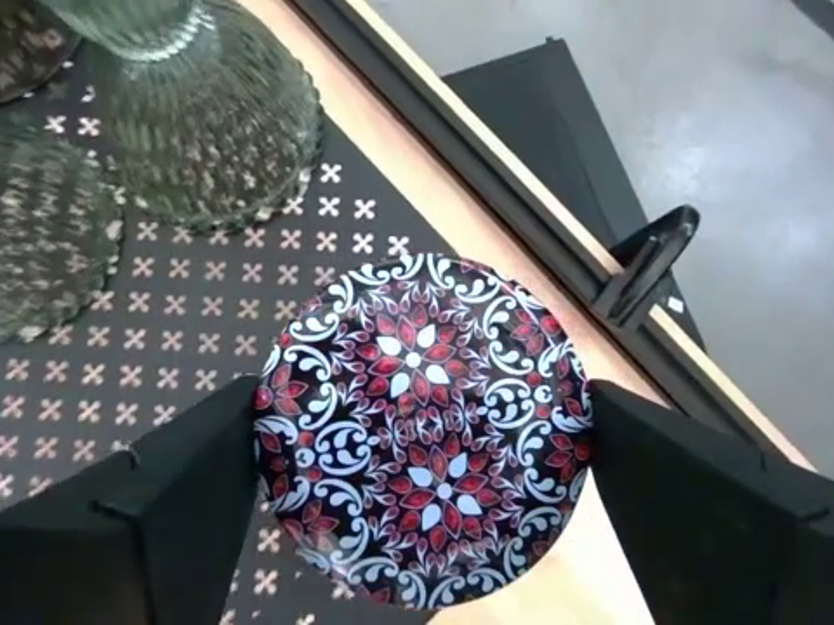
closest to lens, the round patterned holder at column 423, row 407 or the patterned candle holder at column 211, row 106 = round patterned holder
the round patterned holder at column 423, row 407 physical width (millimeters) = 58
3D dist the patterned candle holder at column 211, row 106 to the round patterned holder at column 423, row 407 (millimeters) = 91
